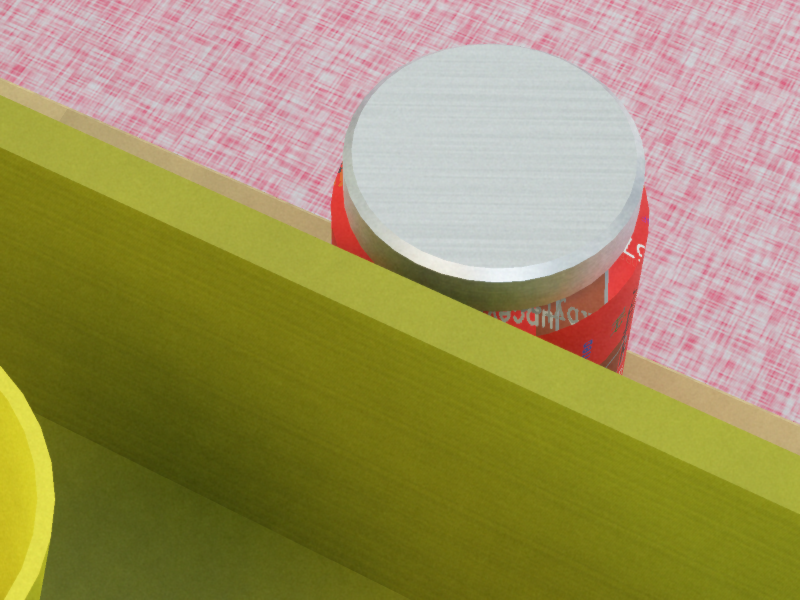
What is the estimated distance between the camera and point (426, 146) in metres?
0.45

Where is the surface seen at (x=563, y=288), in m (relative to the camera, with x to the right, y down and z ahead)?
(0.035, -0.002, 0.440)

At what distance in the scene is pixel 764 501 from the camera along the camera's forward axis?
39.8 centimetres

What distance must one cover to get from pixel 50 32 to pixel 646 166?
0.51m

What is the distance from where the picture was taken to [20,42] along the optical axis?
5.700 feet

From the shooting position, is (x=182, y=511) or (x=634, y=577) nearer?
(x=634, y=577)

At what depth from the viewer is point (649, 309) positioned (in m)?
1.59

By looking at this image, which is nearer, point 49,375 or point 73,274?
point 73,274

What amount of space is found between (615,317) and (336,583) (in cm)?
10.7

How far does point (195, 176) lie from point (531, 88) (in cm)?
15.9

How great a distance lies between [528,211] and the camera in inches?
17.31

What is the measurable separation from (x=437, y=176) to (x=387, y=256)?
2.1 centimetres

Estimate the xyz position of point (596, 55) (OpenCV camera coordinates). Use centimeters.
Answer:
(16.4, -20.5, 173.6)

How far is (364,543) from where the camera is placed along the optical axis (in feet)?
1.65

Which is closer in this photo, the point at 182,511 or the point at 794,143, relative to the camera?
the point at 182,511

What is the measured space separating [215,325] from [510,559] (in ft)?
0.28

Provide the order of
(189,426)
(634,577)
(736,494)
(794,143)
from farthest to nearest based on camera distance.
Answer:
(794,143) > (189,426) > (634,577) > (736,494)

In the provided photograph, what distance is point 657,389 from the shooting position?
21.74 inches

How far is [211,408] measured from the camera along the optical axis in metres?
0.49

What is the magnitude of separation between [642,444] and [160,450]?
159mm

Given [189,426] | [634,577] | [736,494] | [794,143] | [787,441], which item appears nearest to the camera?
[736,494]

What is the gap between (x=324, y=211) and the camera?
1.64 m

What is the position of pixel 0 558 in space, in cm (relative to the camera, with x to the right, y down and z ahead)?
(-7.8, 5.0, 40.5)
